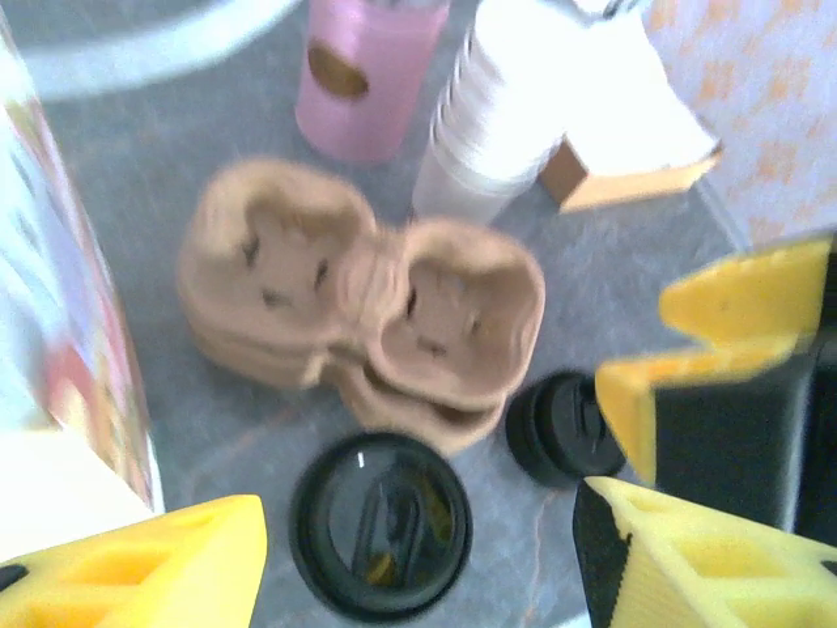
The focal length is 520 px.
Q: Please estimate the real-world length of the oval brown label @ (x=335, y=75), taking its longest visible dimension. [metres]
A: Somewhere around 0.055 metres.
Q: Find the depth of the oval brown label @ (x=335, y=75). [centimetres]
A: Around 40.2 centimetres.
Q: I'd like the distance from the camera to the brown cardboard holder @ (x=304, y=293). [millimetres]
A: Estimated at 335 millimetres.
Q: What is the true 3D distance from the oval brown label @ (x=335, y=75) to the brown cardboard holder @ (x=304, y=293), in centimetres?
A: Straight line: 18.7 centimetres.
